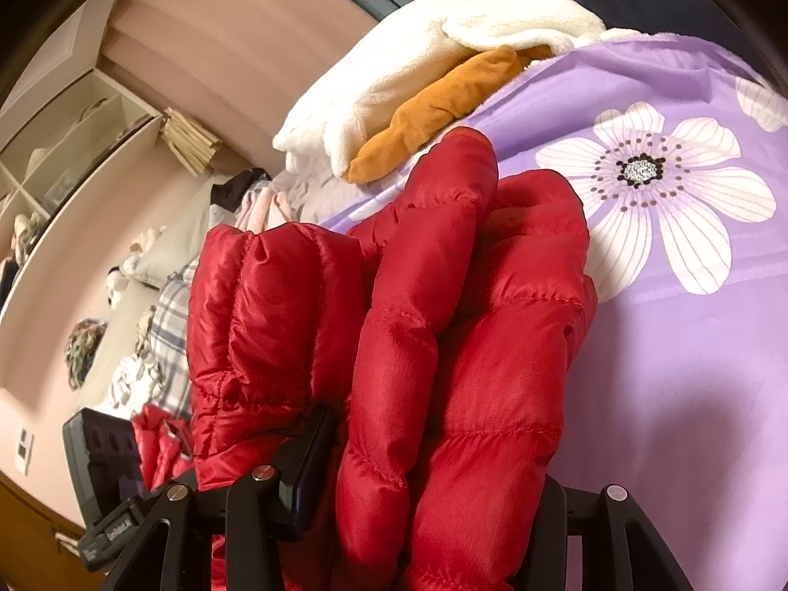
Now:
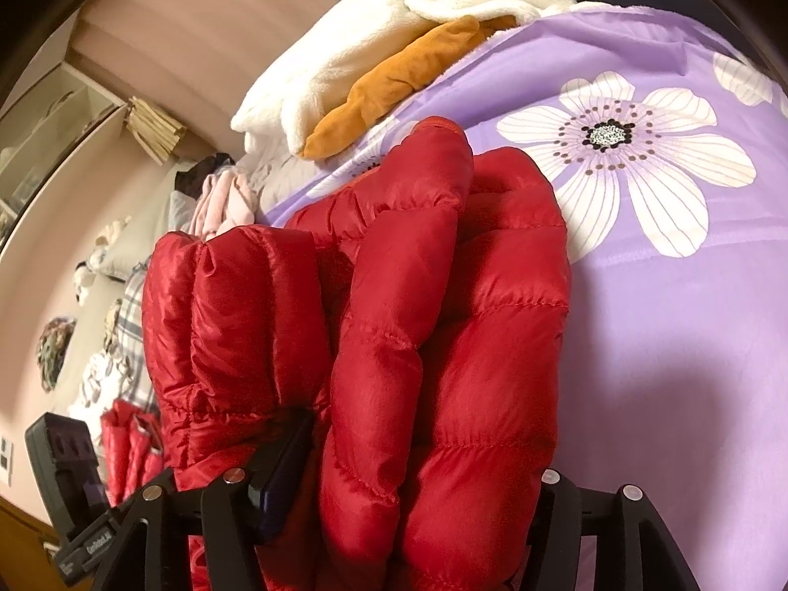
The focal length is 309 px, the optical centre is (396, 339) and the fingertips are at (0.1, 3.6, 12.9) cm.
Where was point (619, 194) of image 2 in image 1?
[651, 232]
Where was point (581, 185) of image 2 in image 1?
[617, 223]
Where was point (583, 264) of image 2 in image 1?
[617, 301]
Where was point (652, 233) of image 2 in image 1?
[680, 271]
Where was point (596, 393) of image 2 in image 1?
[623, 423]
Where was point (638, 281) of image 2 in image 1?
[666, 318]
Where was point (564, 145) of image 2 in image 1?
[600, 180]
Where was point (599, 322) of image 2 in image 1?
[629, 357]
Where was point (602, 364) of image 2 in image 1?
[629, 396]
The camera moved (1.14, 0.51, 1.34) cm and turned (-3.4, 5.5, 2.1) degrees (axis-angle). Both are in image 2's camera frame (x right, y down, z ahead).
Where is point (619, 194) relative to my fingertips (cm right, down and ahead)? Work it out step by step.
Same point in image 1: (651, 232)
Lens distortion: too large to triangulate
Depth ~ 13.2 cm
Right of the camera ~ 13.2 cm
Down from the camera ~ -8.6 cm
From the fingertips = (right, down, depth) - fingertips = (13.2, -8.6, 13.2) - (0.1, 3.6, 12.9) = (13.1, -12.2, 0.3) cm
Would closing now pinch that exact spot? no
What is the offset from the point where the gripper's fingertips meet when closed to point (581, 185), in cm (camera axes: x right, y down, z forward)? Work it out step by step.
Same point in image 1: (617, 223)
Lens distortion: too large to triangulate
Depth ~ 15.3 cm
Right of the camera ~ 11.8 cm
Down from the camera ~ -9.8 cm
From the fingertips = (right, down, depth) - fingertips = (11.8, -9.8, 15.3) - (0.1, 3.6, 12.9) = (11.7, -13.4, 2.4) cm
Would closing now pinch that exact spot? no
